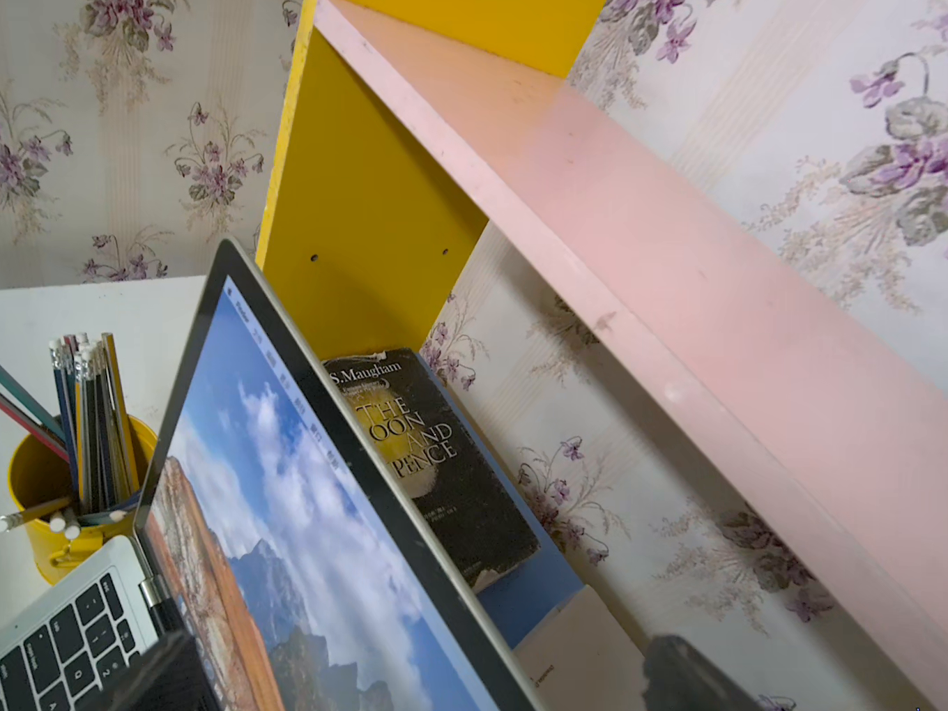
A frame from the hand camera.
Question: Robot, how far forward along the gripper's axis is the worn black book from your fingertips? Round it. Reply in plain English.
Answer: Close to 27cm.

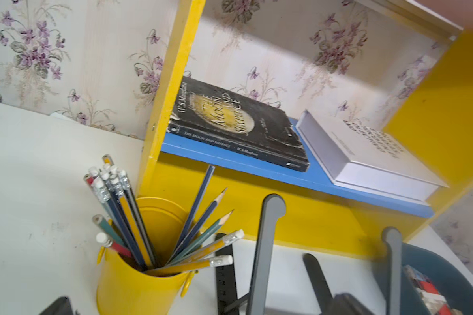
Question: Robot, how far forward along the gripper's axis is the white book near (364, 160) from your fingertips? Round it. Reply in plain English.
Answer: Close to 29cm.

